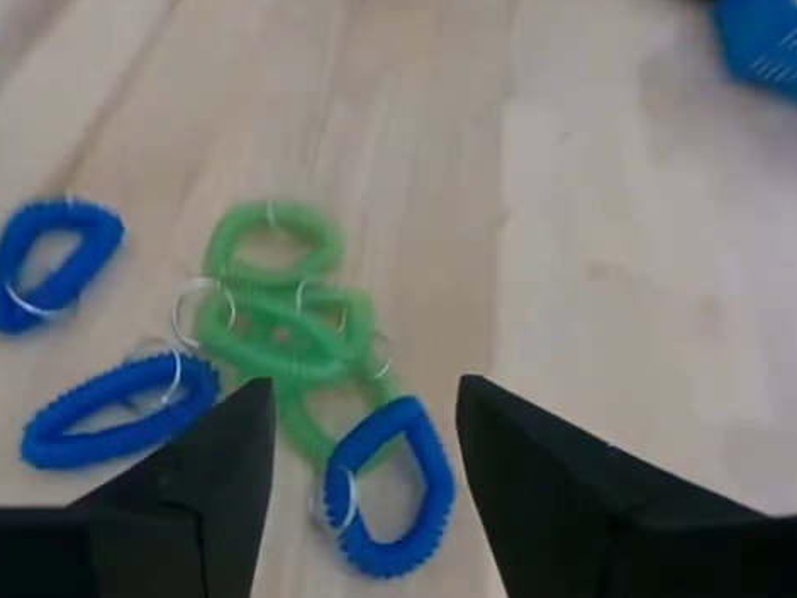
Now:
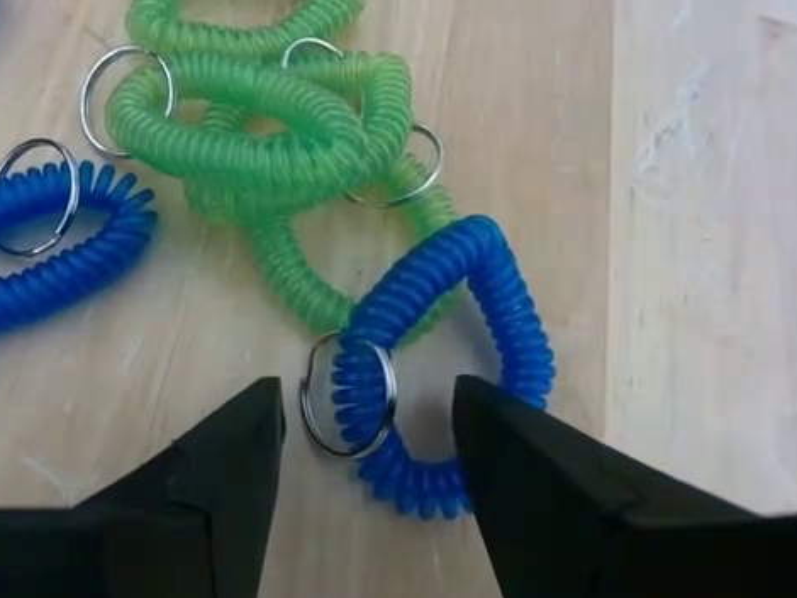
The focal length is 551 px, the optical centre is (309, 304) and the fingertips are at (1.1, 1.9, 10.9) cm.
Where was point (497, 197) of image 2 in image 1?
[424, 379]
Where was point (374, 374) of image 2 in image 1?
[345, 486]
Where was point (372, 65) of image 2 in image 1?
[349, 297]
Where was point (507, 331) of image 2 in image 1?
[427, 463]
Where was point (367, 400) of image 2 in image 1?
[342, 503]
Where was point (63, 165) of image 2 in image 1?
[170, 356]
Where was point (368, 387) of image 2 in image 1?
[342, 494]
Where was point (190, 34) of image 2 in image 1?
[243, 272]
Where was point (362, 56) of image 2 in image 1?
[343, 291]
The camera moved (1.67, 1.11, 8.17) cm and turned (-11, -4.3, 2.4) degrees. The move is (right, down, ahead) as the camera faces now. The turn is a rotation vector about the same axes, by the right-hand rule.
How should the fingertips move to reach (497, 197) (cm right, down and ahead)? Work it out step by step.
Same point in image 1: (424, 379)
Lens distortion: small
Corrected for the turn = (424, 379) rotated by (11, 4.3, -2.4) degrees = (468, 267)
Disparity in y = 267 − 197 = 70 px
Pixels from centre = 267 − 304 = -37 px
Depth = (focal length × move down − pixels from centre × move ahead) ÷ disparity = (551 × 1.11 − (-37) × 8.17) ÷ 70 = (611.61 − (-302.29)) ÷ 70 = 913.9 ÷ 70 = 13.1 cm
Right of the camera = (x − centre x) × depth ÷ focal length = (497 − 309) × 13.1 ÷ 551 = 4.5 cm
Down from the camera = (y − centre y) × depth ÷ focal length = (197 − 304) × 13.1 ÷ 551 = -2.5 cm
Offset = (right, down, depth) − fingertips = (4.5, -2.5, 13.1) − (1.1, 1.9, 10.9) = (3.4, -4.4, 2.2) cm
Between the fingers? no
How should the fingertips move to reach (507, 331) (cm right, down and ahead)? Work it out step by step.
Same point in image 1: (427, 463)
Lens distortion: small
Corrected for the turn = (427, 463) rotated by (11, 4.3, -2.4) degrees = (470, 349)
Disparity in x = 470 − 507 = -37 px
Pixels from centre = 470 − 309 = 161 px
Depth = (focal length × move right − pixels from centre × move ahead) ÷ disparity = (551 × 1.67 − 161 × 8.17) ÷ (-37) = (920.17 − 1315.37) ÷ (-37) = -395.2 ÷ (-37) = 10.7 cm
Right of the camera = (x − centre x) × depth ÷ focal length = (507 − 309) × 10.7 ÷ 551 = 3.8 cm
Down from the camera = (y − centre y) × depth ÷ focal length = (331 − 304) × 10.7 ÷ 551 = 0.5 cm
Offset = (right, down, depth) − fingertips = (3.8, 0.5, 10.7) − (1.1, 1.9, 10.9) = (2.7, -1.4, -0.2) cm
Between the fingers? maybe
